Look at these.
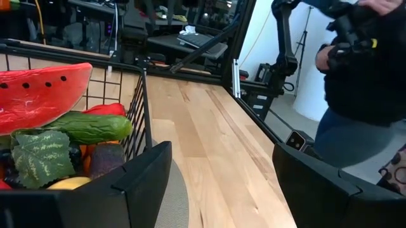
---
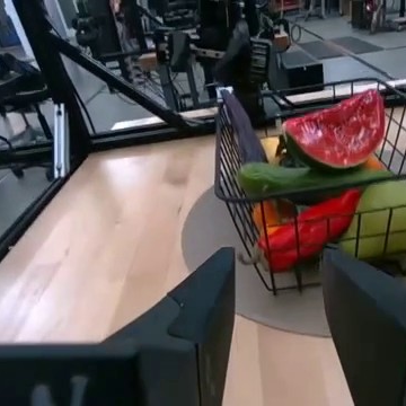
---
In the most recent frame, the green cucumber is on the right.
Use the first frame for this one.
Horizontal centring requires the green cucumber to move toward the right.
